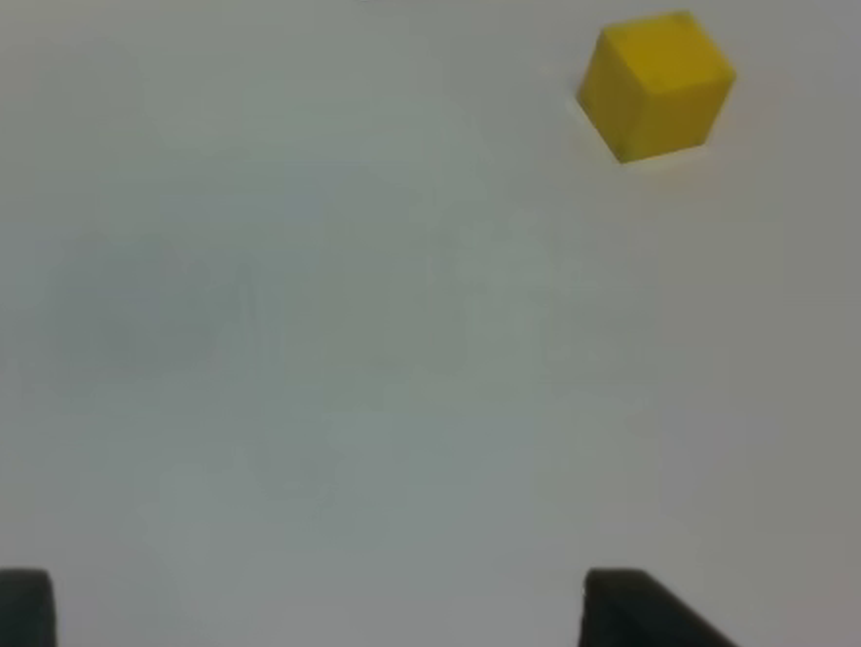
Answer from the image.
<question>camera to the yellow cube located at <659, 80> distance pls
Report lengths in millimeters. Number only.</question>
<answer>452</answer>
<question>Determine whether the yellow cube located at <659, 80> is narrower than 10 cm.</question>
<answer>yes</answer>
